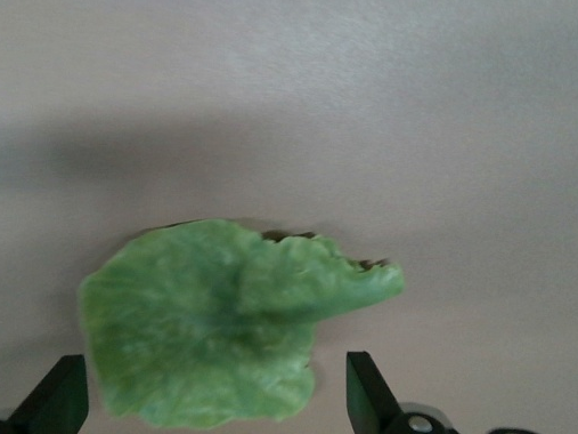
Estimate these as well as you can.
jaw tips to the lettuce @ (200, 316) forward along the gripper's axis:
1.8 inches
L/R of the lettuce @ (200, 316) w.r.t. gripper:
left
